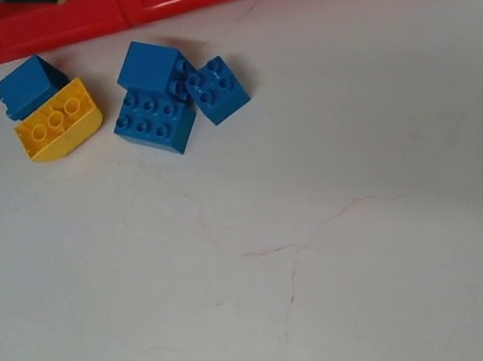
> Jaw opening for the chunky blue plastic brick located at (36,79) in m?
0.044 m
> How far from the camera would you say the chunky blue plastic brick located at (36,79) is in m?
0.335 m
